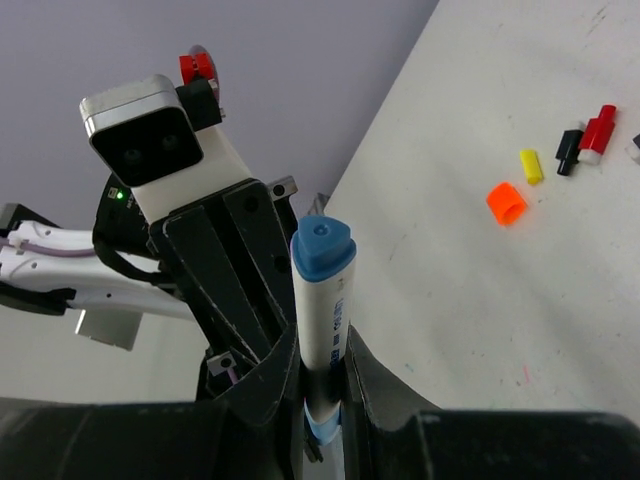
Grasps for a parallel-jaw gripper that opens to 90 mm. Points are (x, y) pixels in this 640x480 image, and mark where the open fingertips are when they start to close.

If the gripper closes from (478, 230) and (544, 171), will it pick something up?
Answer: No

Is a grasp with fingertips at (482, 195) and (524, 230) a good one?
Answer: Yes

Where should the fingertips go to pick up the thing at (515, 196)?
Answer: [[482, 204], [539, 200]]

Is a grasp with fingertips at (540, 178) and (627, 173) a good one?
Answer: No

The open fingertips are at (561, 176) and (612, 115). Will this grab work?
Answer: No

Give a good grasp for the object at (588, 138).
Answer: [[556, 145], [623, 140]]

